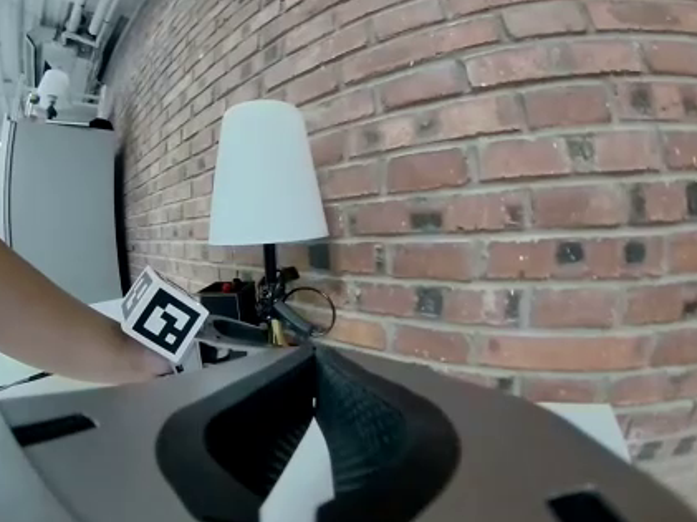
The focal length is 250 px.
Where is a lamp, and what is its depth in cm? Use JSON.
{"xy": [267, 196], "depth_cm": 27.5}
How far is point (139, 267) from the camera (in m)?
1.027
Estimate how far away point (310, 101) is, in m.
0.411
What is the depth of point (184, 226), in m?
0.707
